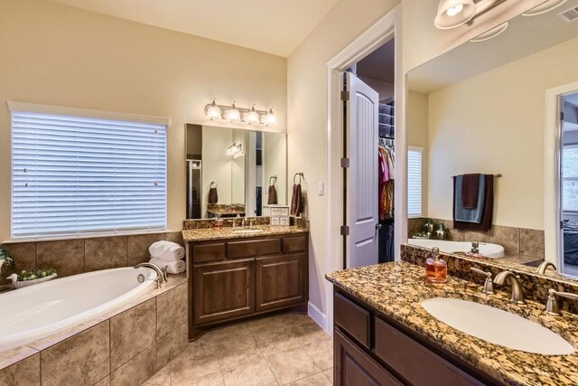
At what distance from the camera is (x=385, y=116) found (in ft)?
10.6

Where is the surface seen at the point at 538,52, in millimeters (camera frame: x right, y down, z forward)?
(961, -539, 1008)

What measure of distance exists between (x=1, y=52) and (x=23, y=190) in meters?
1.10

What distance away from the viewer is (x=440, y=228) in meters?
1.42

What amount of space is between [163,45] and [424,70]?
2.45 meters

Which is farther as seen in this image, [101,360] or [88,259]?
[88,259]

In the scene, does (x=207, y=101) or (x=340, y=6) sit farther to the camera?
(x=207, y=101)

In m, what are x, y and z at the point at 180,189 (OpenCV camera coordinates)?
(-1.12, -0.04, 2.70)

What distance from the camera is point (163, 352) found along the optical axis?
1.92 metres

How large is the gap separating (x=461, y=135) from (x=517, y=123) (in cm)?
24

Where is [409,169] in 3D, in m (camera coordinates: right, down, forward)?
(0.71, -0.14, 1.53)

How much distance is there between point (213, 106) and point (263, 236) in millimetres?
1463

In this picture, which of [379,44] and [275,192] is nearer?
[379,44]

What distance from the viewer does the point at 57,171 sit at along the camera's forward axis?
227 cm

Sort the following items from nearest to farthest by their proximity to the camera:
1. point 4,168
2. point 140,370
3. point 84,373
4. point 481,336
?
point 481,336
point 84,373
point 140,370
point 4,168

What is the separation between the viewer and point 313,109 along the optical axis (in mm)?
2586

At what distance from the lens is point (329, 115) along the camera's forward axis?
91.1 inches

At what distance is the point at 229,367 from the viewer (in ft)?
6.22

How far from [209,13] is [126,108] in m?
1.17

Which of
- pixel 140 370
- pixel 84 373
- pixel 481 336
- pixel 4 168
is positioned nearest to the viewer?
pixel 481 336

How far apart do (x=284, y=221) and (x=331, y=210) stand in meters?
0.76

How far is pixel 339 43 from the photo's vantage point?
2180 mm

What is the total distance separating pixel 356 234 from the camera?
93.4 inches
